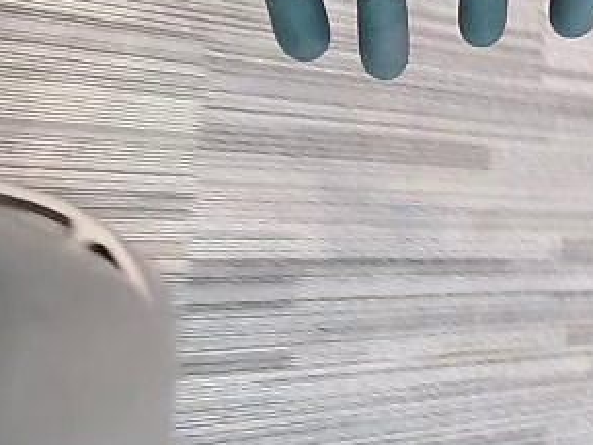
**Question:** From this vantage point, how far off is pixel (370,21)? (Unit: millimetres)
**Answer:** About 151 mm

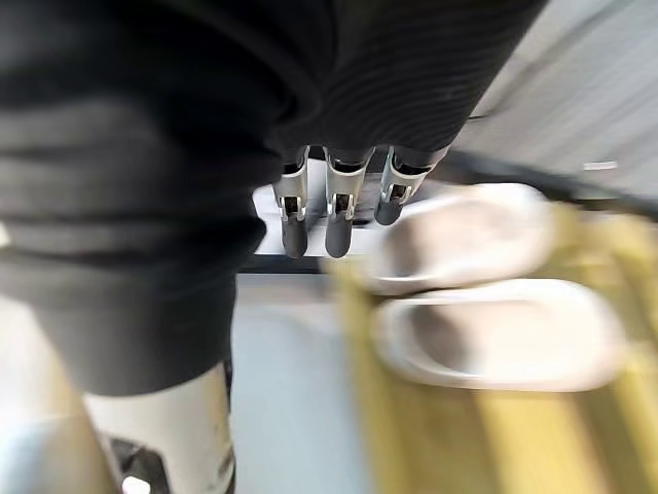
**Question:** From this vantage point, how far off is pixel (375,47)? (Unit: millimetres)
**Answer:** About 49 mm

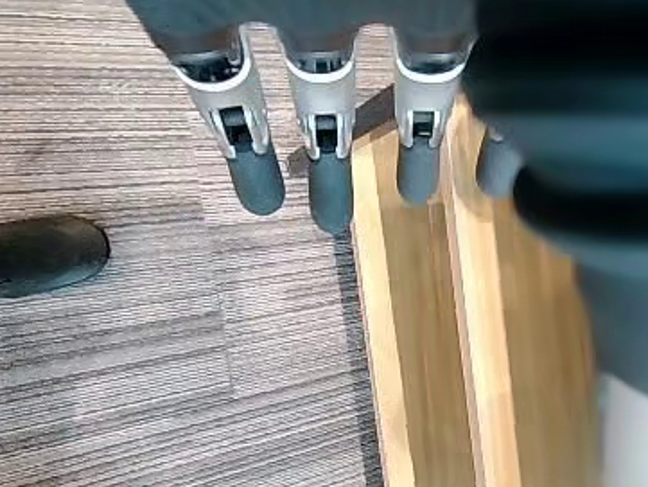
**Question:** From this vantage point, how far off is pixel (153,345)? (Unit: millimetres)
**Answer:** About 535 mm

